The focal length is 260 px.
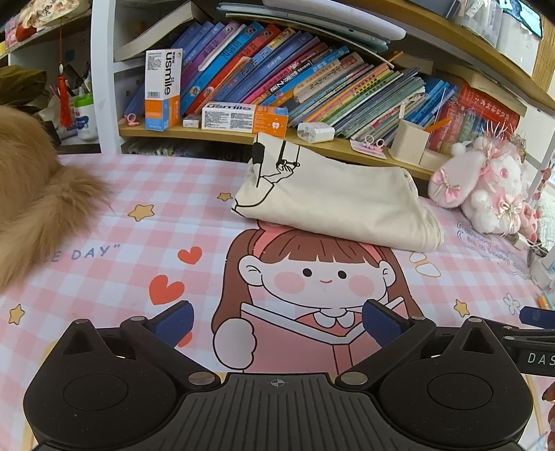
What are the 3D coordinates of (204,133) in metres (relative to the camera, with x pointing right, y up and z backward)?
(-0.121, 0.155, -0.405)

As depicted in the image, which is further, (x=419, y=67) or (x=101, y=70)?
(x=419, y=67)

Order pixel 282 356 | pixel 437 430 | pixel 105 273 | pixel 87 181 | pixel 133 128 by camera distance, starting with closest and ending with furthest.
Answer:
pixel 437 430
pixel 282 356
pixel 105 273
pixel 87 181
pixel 133 128

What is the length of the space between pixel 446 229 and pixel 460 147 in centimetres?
16.8

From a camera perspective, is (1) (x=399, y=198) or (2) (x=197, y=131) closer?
(1) (x=399, y=198)

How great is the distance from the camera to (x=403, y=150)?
1.382ft

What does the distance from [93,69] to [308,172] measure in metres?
0.41

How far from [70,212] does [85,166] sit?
0.17m

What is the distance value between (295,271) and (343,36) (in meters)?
0.36

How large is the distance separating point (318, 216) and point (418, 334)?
8.05 inches

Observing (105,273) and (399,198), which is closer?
(105,273)

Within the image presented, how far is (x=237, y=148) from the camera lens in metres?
0.46

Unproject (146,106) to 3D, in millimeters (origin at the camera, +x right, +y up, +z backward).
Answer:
(-223, 205, -370)

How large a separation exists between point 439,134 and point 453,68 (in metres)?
0.17

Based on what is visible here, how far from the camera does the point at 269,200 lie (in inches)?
10.47

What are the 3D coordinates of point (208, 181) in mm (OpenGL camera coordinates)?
(-97, 63, -356)

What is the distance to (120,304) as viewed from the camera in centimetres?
19.1

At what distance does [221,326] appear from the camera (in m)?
0.19

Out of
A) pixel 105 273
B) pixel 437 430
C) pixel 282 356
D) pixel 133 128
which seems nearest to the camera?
pixel 437 430

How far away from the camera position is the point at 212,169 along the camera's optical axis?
0.39 m

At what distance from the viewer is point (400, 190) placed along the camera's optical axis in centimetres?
33.7

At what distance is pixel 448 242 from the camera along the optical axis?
0.33 meters

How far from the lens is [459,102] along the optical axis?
1.255 feet
